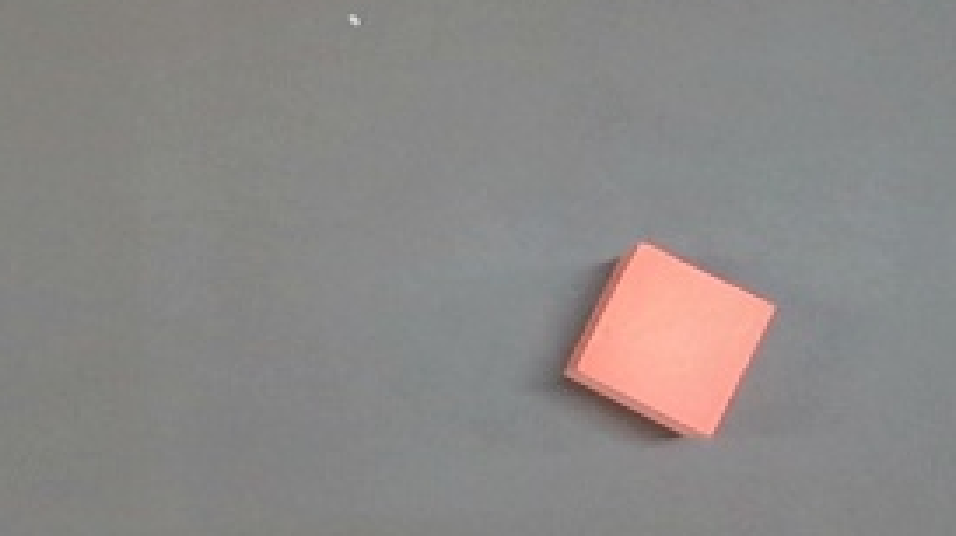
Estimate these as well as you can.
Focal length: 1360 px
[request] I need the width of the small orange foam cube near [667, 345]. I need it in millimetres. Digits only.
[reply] 65
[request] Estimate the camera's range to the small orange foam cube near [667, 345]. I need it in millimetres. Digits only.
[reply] 552
